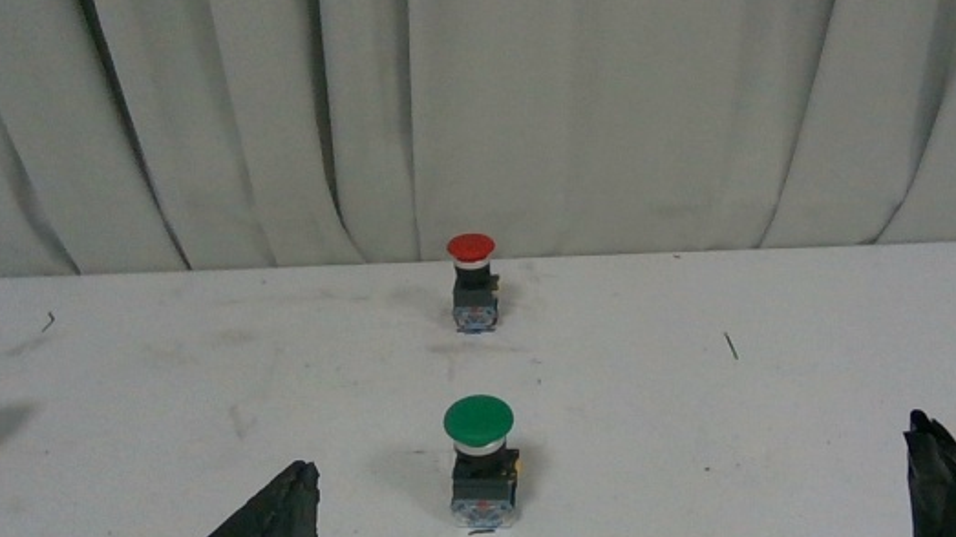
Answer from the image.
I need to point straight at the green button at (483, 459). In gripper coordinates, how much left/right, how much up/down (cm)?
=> 3.3 centimetres left; 20.2 centimetres down
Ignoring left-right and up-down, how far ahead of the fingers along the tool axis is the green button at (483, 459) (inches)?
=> 8.8 inches
